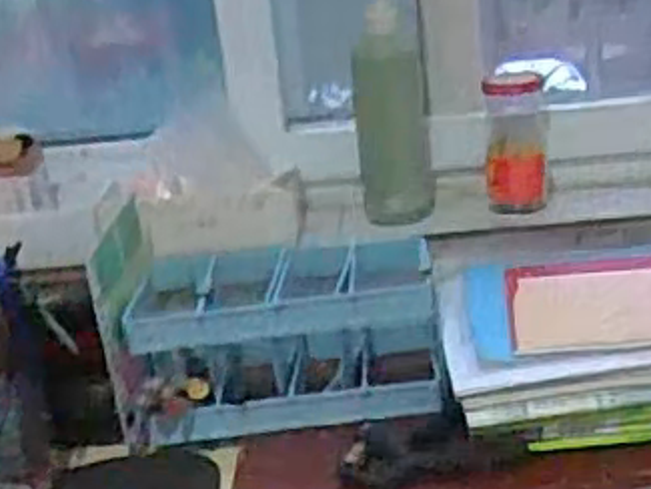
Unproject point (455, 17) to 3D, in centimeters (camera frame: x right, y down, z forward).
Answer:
(13.0, -22.5, 113.5)

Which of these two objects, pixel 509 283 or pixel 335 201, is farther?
pixel 335 201

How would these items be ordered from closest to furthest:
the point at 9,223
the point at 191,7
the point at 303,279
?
the point at 303,279 → the point at 9,223 → the point at 191,7

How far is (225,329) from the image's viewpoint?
931 mm

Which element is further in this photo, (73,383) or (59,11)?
(59,11)

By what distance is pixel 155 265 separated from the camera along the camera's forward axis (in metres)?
1.042

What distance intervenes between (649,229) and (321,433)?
0.374 m

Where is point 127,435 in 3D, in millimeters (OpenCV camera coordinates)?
(-170, 164, 951)

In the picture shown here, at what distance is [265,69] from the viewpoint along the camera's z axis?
3.781 ft

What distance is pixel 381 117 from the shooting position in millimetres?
1110

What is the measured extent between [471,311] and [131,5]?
61.7 cm

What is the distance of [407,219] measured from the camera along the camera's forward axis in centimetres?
111.6

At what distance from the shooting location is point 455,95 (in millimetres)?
1132

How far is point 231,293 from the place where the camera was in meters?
0.987

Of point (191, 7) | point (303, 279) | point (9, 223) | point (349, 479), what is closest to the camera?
point (349, 479)

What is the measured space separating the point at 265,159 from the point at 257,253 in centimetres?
17.7

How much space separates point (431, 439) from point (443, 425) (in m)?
0.016

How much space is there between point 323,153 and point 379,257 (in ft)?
0.749

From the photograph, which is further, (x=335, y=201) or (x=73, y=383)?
(x=335, y=201)

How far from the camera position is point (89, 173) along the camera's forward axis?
1204 millimetres

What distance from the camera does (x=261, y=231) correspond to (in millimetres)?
1046

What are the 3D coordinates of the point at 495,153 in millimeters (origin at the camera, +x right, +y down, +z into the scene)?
(170, -90, 1124)

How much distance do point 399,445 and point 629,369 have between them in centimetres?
19.0
